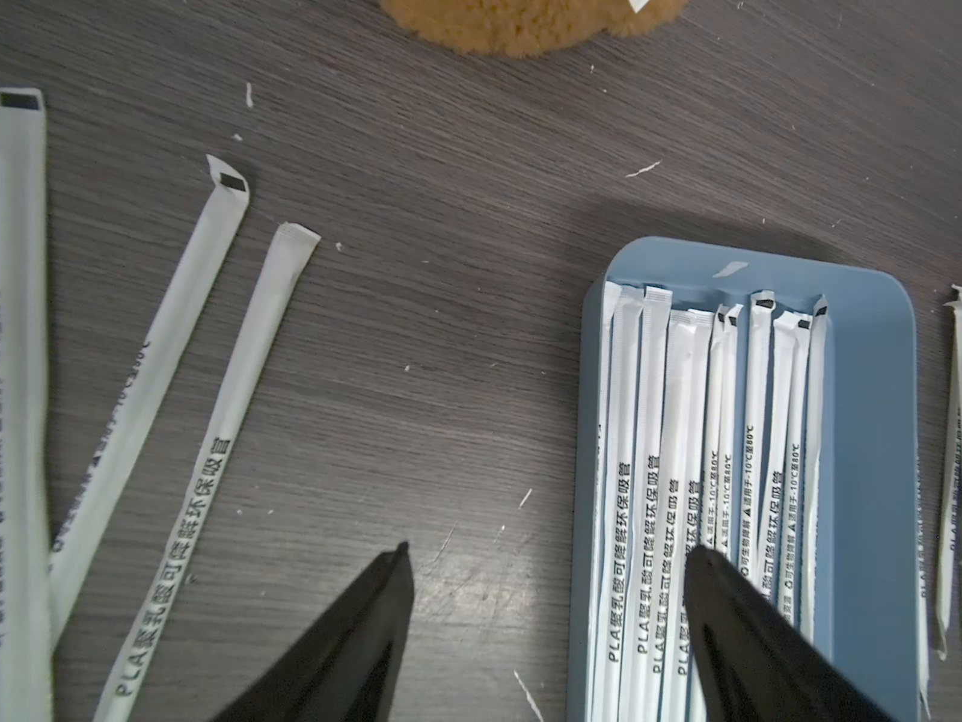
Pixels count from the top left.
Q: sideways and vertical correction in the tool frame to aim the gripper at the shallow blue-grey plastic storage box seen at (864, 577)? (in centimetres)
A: 18.5 centimetres right, then 12.2 centimetres down.
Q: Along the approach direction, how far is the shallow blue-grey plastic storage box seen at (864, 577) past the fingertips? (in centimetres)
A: About 8.6 centimetres.
